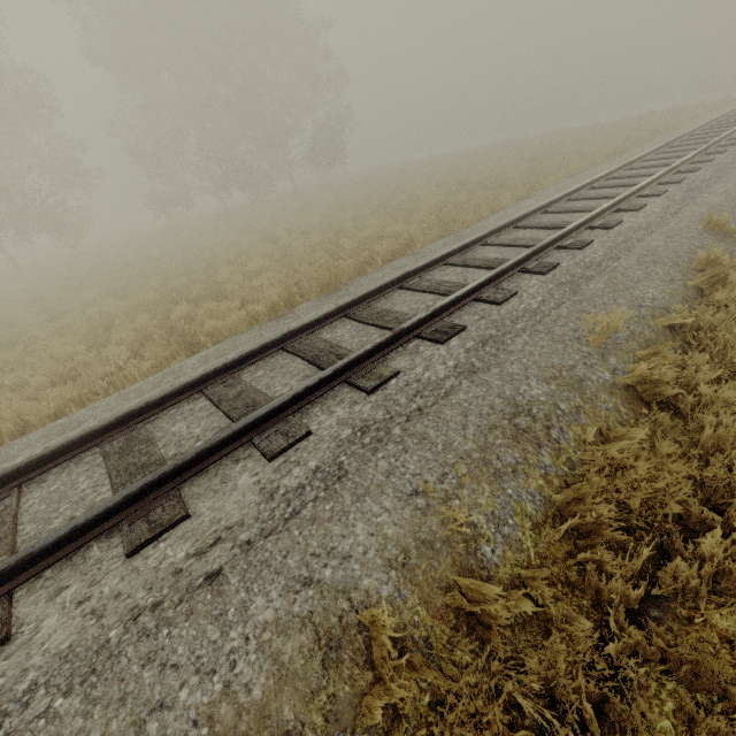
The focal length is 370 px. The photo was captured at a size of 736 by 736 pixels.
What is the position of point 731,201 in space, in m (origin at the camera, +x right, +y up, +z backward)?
(7.20, 3.29, -7.28)

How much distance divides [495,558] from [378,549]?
32.9 inches

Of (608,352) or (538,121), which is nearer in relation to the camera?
(608,352)

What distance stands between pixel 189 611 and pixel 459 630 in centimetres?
181

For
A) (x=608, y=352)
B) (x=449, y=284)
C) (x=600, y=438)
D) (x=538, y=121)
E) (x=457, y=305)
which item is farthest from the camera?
(x=538, y=121)

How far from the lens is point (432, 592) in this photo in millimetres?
2443

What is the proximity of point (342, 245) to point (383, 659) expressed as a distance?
12.0m

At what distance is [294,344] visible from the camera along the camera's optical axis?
5.32 meters

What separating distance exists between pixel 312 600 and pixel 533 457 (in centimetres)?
207

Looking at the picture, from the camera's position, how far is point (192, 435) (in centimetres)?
402

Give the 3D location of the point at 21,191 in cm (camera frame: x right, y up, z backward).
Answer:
(-2021, 1029, -2145)

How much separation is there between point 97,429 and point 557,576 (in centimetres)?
471

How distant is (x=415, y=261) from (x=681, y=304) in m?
4.88

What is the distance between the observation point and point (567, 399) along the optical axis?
357cm

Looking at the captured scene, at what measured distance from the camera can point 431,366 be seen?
4.21m

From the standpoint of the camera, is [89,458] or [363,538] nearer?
[363,538]

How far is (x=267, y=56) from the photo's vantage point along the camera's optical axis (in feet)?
97.6

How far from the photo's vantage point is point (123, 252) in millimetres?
22812

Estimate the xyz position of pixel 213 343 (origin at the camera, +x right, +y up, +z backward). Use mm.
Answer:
(-3144, 503, -7480)

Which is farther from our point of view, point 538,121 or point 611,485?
point 538,121

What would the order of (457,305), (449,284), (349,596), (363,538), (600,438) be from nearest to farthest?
(349,596)
(363,538)
(600,438)
(457,305)
(449,284)

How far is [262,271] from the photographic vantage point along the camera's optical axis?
37.5 ft
